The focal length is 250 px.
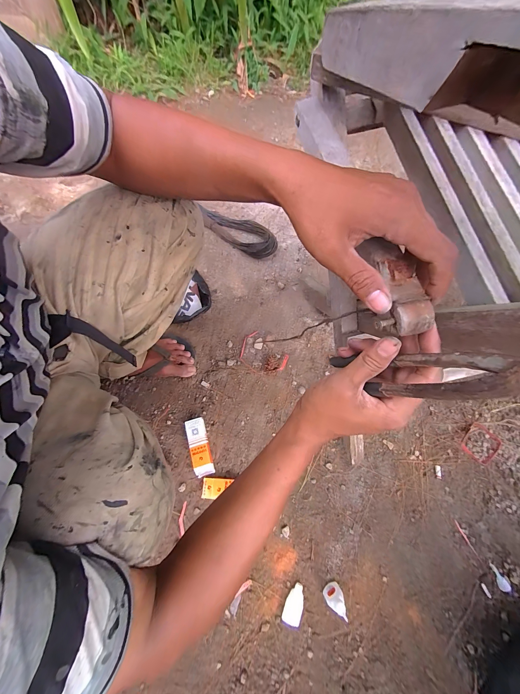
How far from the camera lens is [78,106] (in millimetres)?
223

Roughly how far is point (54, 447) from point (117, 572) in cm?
12.1

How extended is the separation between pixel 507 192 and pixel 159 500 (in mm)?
458

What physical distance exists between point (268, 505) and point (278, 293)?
569 mm

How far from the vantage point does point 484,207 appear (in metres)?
0.250

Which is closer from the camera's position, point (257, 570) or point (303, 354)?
point (257, 570)

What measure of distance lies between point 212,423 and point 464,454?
563 millimetres

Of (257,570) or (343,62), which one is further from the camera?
(257,570)

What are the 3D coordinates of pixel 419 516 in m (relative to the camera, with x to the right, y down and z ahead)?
(0.325, 0.345, 0.511)

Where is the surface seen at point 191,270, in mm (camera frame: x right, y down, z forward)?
(-120, -133, 439)

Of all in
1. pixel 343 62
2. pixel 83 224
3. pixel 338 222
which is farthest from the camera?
pixel 83 224

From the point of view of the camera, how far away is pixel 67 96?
215 mm

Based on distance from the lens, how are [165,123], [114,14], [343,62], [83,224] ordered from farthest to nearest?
[114,14] → [83,224] → [165,123] → [343,62]

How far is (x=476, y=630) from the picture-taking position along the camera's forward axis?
1.483ft

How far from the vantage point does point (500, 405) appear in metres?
0.585

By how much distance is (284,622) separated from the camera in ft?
1.475

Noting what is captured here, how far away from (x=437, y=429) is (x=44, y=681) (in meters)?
0.678

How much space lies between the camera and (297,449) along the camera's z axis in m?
0.252

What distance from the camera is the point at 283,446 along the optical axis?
0.842 feet

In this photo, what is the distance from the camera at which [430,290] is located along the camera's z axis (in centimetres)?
20.3

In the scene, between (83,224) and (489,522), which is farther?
(489,522)

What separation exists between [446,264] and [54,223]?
0.478 meters

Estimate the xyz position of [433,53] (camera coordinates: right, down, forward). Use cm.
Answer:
(9.5, -16.1, 13.8)
